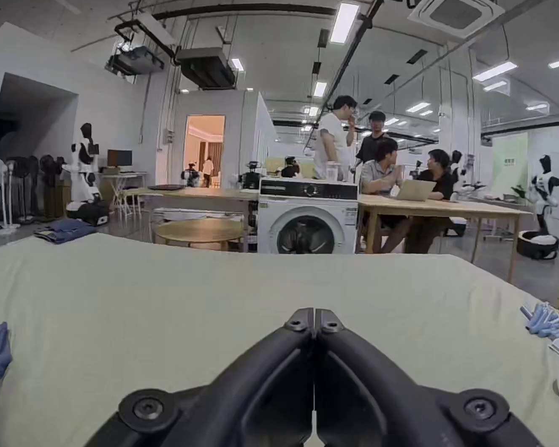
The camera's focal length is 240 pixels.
Q1. Compute the depth of the point at column 318, row 250 in camera coordinates.
A1. 1.48 m

Q2. Compute the depth of the point at column 377, row 69 in camera coordinates.
A2. 7.10 m

Q3. Compute the depth of the point at column 461, row 209 in camera coordinates.
A3. 1.33 m

Q4. Compute the depth of the point at column 444, row 196 in camera coordinates.
A4. 1.94 m

